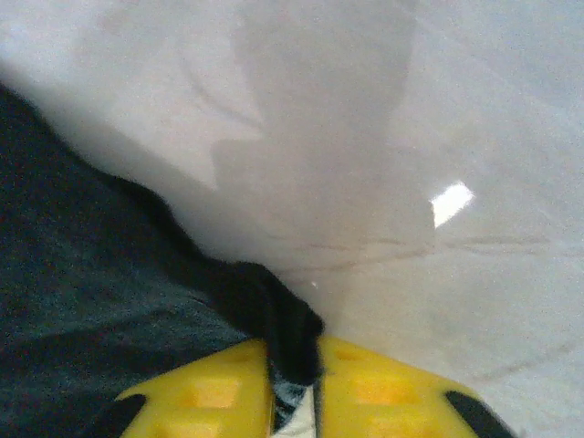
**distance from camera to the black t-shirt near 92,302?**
Roughly 8.4 centimeters from the viewpoint.

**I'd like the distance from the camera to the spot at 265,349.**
The depth is 8.1 centimeters.

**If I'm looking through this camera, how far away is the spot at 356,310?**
Depth: 8.7 centimeters.

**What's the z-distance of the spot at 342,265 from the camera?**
Depth: 8.2 centimeters.

